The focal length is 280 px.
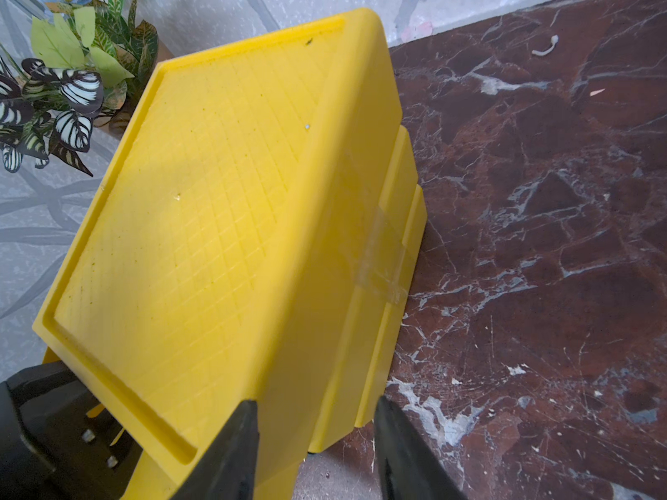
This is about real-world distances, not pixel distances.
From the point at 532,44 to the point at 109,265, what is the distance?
46.7 cm

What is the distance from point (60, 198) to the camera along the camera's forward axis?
53.2 centimetres

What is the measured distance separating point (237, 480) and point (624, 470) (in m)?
0.287

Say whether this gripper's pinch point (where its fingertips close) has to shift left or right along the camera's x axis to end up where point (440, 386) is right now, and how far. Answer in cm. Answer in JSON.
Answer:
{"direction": "right", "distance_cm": 10.6}

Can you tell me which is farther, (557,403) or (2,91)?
(2,91)

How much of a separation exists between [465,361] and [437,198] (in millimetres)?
164

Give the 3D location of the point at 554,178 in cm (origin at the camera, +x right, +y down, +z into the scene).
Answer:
(21.4, -6.5, 29.0)

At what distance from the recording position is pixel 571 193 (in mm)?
280

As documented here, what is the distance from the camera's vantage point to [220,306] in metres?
0.119

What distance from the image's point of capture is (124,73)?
1.067 feet

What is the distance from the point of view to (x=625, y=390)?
22.7 centimetres

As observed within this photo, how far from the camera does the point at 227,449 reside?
0.227 ft

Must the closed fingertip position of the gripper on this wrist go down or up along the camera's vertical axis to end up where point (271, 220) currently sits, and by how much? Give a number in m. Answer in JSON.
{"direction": "up", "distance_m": 0.063}

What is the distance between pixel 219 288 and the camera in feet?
0.401

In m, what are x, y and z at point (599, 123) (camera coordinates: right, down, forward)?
(0.254, -0.113, 0.290)

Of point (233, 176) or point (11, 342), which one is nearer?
point (233, 176)

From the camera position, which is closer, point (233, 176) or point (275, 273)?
point (275, 273)

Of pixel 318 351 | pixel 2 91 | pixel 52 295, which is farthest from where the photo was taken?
pixel 2 91

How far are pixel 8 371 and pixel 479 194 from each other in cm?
82.0

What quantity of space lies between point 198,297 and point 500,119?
35.7 centimetres

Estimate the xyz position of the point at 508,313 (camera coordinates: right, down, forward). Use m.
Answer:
(0.160, 0.054, 0.270)

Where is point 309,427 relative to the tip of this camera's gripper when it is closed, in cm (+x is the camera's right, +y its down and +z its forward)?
(-0.6, 3.0, 4.3)

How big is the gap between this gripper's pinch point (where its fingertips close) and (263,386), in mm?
22

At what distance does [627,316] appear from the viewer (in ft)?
0.784

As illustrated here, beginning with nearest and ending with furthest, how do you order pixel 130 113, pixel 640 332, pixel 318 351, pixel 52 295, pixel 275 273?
pixel 275 273, pixel 318 351, pixel 52 295, pixel 640 332, pixel 130 113

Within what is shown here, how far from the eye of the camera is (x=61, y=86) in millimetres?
294

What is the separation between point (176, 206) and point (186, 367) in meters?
0.083
